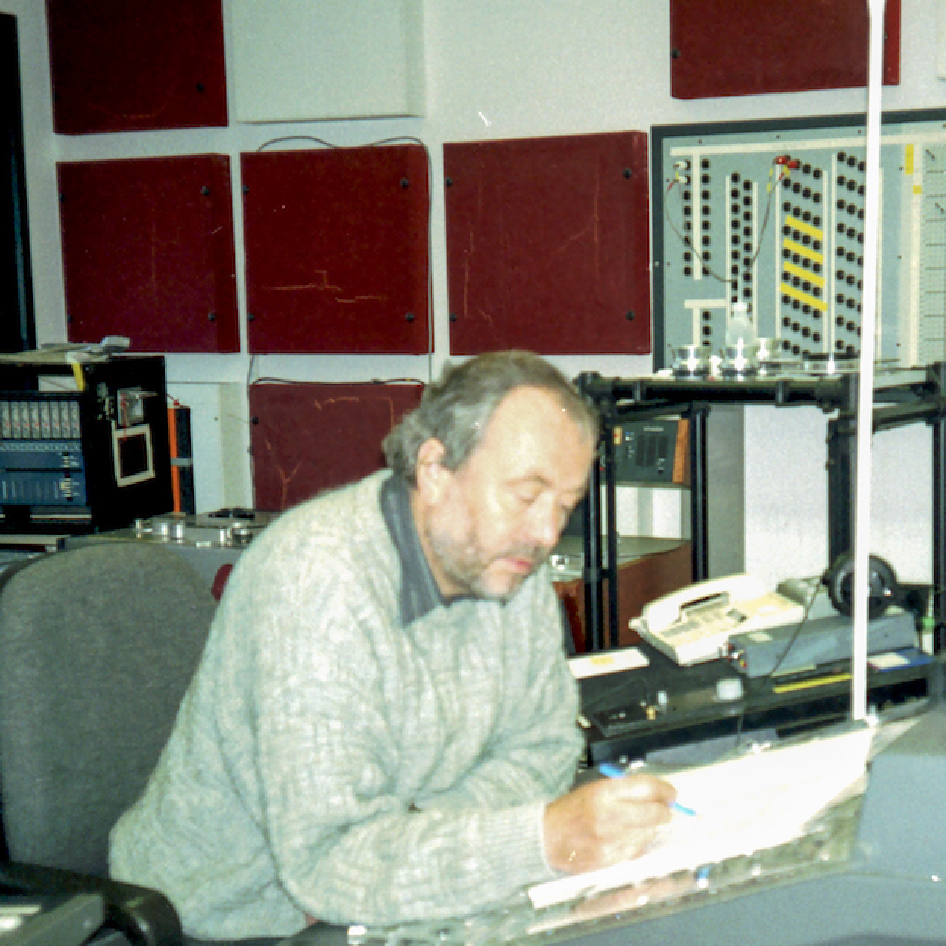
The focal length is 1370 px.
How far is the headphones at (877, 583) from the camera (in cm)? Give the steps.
Edges: (821, 582), (898, 582)
Real size parallel to the image plane: about 11.7 cm
Size in pixels = 898 - 821 = 77 px
Depth = focal length * real size / size in pixels = 1370 * 11.7 / 77 = 208.2 cm
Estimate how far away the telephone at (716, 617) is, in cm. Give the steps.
Edges: (629, 625), (804, 608)
Real size parallel to the image plane: about 27.1 cm
Size in pixels = sqrt((804 - 629)^2 + (625 - 608)^2) = 176 px
Depth = focal length * real size / size in pixels = 1370 * 27.1 / 176 = 210.9 cm
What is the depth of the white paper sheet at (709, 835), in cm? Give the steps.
Edges: (533, 906), (876, 729)
Real size parallel to the image plane: about 35.6 cm
Size in pixels = sqrt((876 - 533)^2 + (906 - 729)^2) = 386 px
Depth = focal length * real size / size in pixels = 1370 * 35.6 / 386 = 126.4 cm
